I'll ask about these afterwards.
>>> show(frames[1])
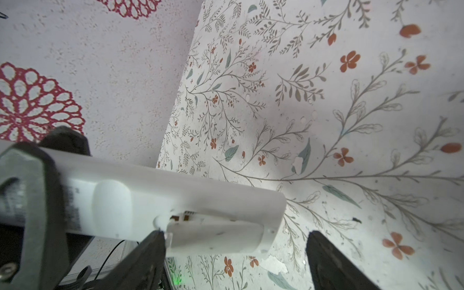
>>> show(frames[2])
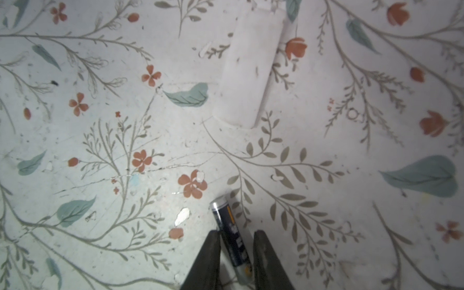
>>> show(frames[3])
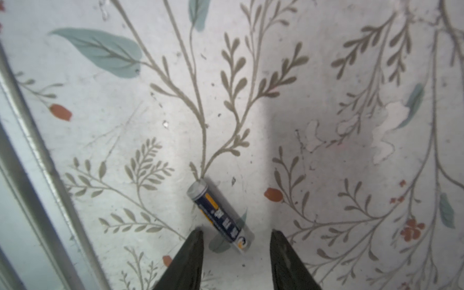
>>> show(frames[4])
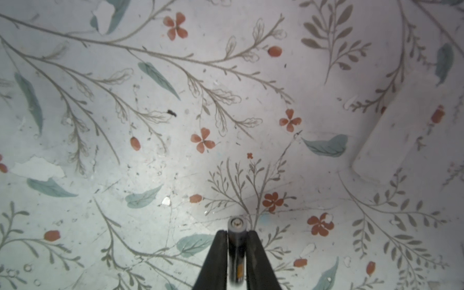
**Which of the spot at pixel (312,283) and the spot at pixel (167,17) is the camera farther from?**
spot at pixel (312,283)

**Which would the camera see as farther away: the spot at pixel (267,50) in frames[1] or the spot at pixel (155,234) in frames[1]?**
spot at pixel (267,50) in frames[1]

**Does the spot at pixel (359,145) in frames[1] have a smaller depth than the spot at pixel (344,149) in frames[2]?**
No.

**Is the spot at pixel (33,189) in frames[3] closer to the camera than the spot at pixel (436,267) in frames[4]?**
Yes.

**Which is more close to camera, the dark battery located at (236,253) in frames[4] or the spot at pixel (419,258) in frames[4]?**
dark battery located at (236,253) in frames[4]

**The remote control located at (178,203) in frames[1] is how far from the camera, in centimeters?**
10.3

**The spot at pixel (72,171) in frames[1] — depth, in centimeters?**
9.5

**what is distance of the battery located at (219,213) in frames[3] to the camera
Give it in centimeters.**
9.0

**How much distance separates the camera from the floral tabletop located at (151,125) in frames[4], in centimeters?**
10.8

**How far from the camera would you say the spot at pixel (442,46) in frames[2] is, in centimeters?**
8.4

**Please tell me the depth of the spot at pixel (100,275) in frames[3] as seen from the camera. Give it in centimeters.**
10.3

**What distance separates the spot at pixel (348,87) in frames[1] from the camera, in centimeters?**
14.7

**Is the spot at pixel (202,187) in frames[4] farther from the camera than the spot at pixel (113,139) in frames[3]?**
Yes.

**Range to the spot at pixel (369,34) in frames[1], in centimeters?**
14.0

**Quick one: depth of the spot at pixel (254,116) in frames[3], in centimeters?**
8.1

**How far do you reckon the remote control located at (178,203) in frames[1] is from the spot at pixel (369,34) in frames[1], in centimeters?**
19.1

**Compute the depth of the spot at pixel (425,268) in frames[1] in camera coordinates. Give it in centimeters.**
10.1

